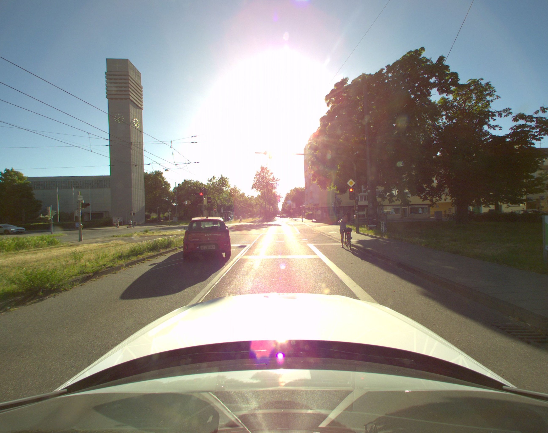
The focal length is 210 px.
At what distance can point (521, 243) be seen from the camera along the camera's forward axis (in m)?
7.47

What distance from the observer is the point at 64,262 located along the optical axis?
652 centimetres

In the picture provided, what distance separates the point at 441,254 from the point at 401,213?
150 feet

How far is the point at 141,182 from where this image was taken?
177ft

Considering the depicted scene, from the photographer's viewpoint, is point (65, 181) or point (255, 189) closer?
point (255, 189)

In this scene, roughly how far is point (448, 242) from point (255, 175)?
157 feet

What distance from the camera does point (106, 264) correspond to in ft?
19.7

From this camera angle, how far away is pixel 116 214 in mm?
49428

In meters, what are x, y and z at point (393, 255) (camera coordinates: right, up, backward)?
(3.88, -1.33, -6.86)

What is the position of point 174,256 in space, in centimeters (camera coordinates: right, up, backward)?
(-388, -153, -772)

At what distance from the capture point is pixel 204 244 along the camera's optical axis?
7.00 m

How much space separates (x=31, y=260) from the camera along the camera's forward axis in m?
7.37

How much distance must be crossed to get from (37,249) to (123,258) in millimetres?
7568

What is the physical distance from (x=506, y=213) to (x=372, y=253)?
21379mm

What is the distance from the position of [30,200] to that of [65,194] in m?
7.91

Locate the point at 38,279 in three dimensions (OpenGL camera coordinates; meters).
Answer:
(-4.79, -1.26, -4.11)

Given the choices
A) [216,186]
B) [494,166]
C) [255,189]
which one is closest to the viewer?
[494,166]

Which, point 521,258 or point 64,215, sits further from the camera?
point 64,215

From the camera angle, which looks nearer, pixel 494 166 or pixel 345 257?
pixel 345 257

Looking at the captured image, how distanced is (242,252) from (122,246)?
22.8 ft

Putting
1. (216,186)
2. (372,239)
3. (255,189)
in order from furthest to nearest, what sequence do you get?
(255,189), (216,186), (372,239)

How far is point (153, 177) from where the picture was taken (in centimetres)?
6514

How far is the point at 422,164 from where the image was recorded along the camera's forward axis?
44.4 ft
